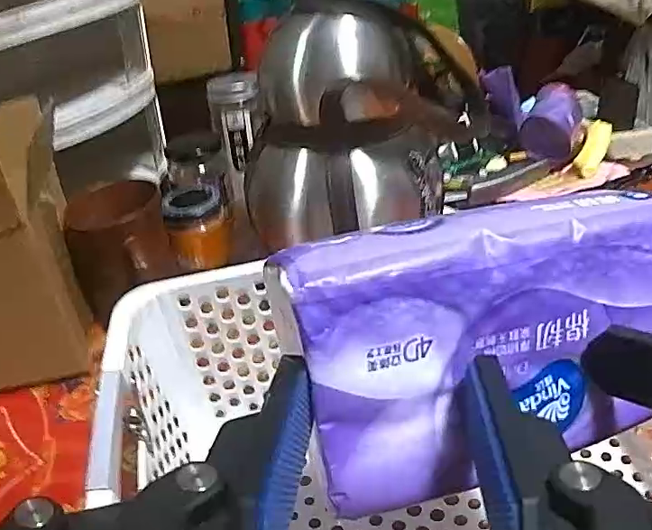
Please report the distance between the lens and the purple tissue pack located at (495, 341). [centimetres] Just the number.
12.4
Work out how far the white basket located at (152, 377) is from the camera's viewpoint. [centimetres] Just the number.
29.9
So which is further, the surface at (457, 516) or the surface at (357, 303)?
surface at (457, 516)
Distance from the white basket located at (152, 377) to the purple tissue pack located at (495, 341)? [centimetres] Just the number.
22.7
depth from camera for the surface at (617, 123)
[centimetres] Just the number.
64.3
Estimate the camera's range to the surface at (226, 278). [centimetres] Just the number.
31.7
